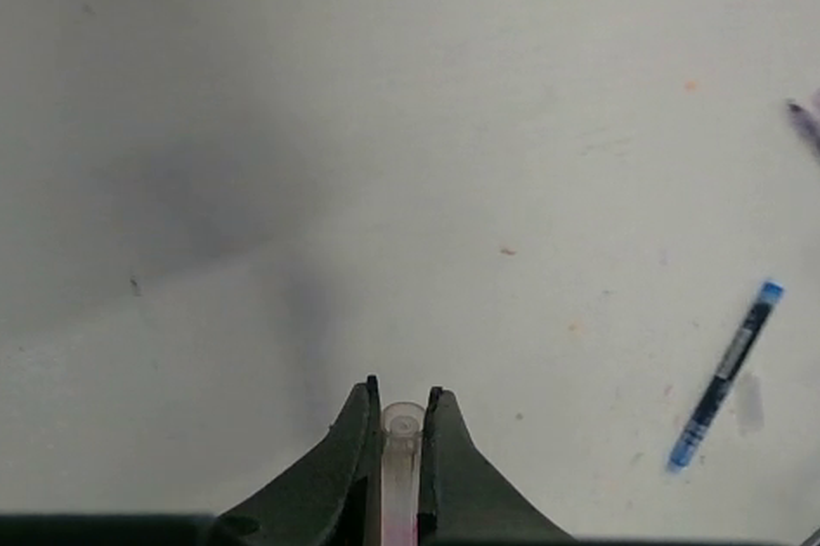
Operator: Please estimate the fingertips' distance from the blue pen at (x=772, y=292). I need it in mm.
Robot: 291
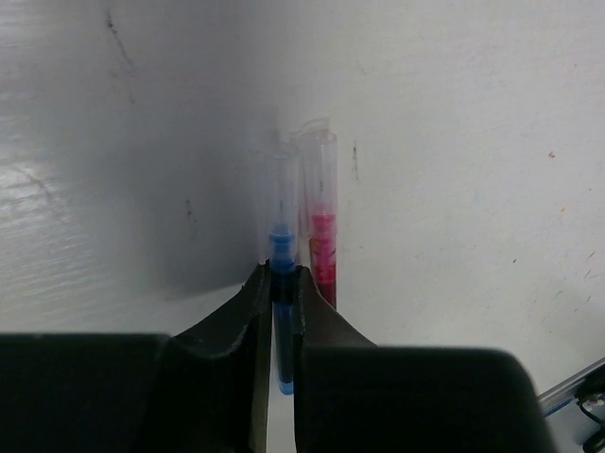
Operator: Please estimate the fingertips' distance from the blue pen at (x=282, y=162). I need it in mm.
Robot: 46
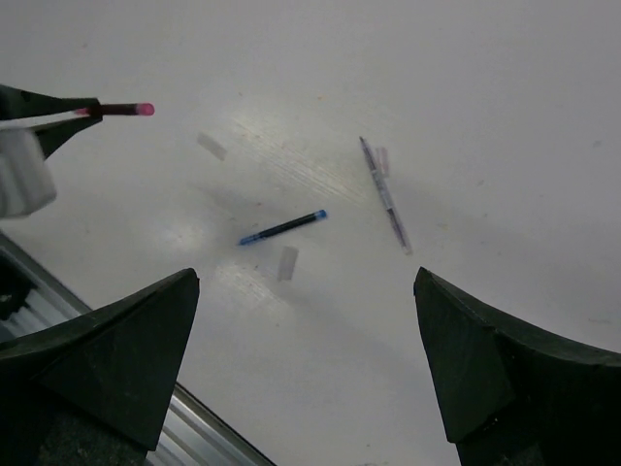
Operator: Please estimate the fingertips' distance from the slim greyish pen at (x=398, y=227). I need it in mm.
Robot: 300
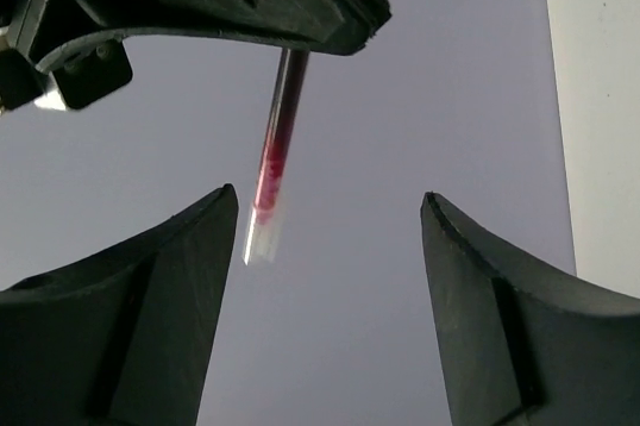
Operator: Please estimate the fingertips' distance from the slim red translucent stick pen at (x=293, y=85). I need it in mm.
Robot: 40
